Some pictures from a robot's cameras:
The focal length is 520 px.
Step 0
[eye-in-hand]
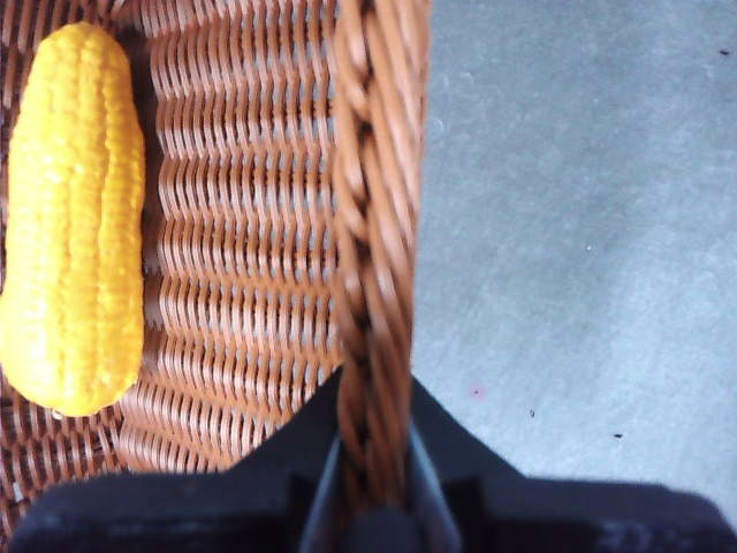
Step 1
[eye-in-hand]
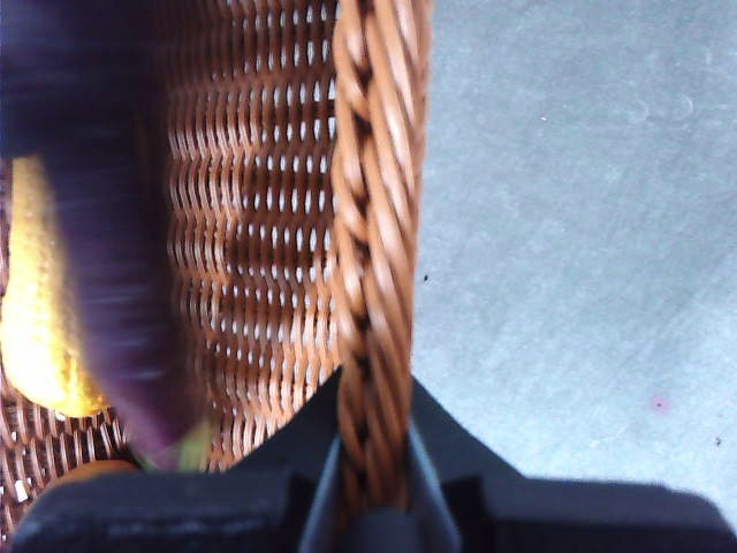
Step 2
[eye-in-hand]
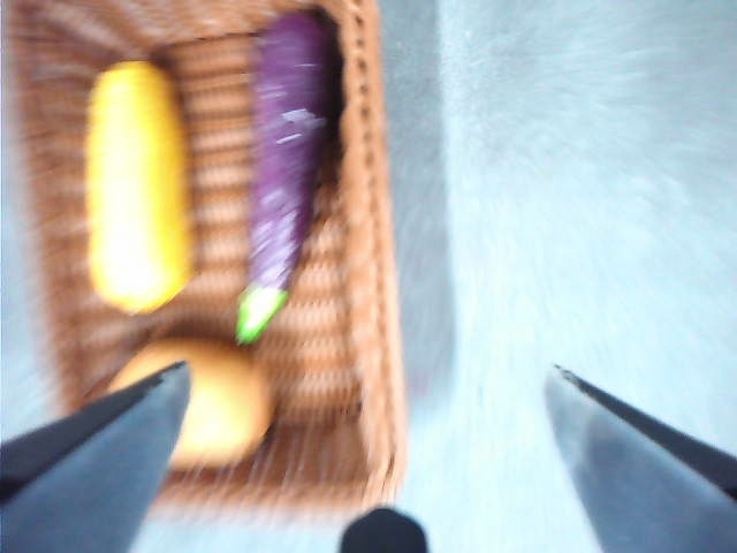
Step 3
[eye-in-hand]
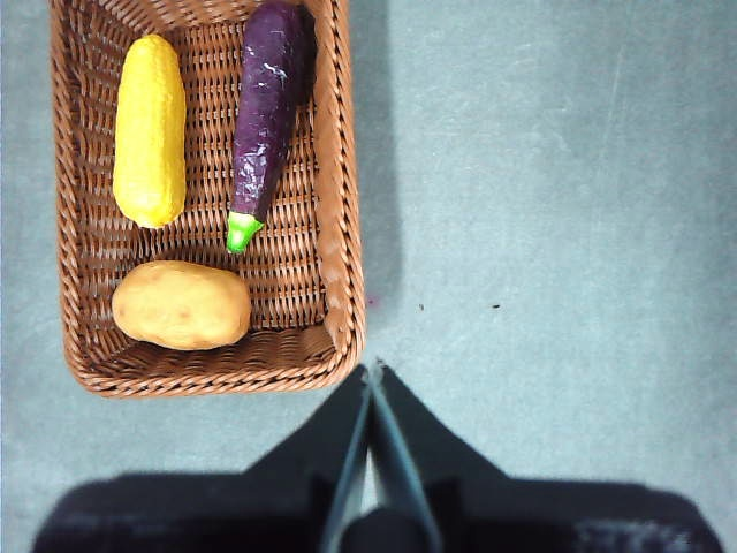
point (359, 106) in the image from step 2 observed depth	239 millimeters
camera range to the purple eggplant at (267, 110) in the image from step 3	339 millimeters
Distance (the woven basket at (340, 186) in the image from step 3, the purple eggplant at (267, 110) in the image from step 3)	81 millimeters
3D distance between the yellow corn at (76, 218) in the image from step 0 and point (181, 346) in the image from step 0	60 millimeters
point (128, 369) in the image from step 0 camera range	200 millimeters
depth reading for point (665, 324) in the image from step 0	323 millimeters
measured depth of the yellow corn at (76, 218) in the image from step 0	190 millimeters
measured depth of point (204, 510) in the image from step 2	53 millimeters
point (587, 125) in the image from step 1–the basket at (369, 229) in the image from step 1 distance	270 millimeters
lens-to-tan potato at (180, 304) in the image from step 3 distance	322 millimeters
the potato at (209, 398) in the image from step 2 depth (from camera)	267 millimeters
